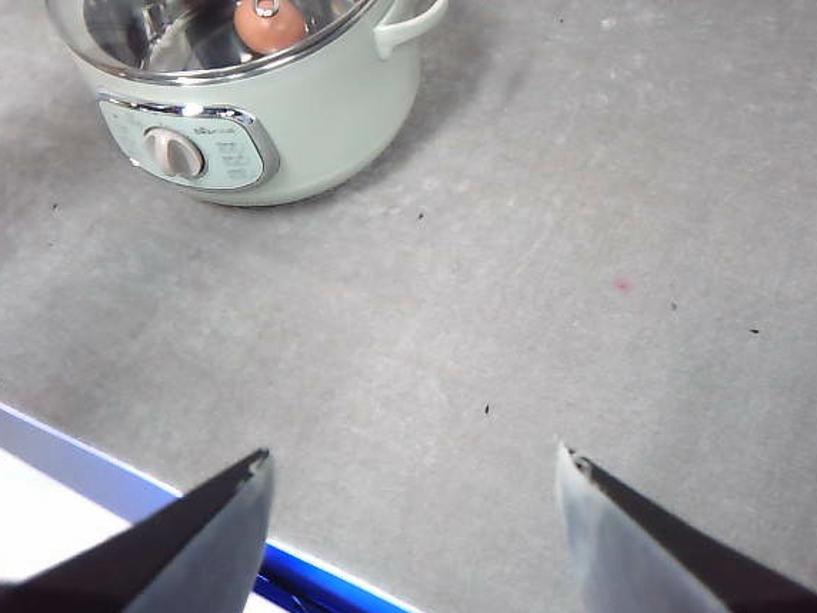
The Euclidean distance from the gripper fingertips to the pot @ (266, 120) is 0.333 m.
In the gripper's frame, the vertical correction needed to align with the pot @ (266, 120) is 0.055 m up.
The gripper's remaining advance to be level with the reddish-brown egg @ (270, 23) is 0.414 m.
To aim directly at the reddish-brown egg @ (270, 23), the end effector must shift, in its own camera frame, up.
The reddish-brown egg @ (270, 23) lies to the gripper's left.
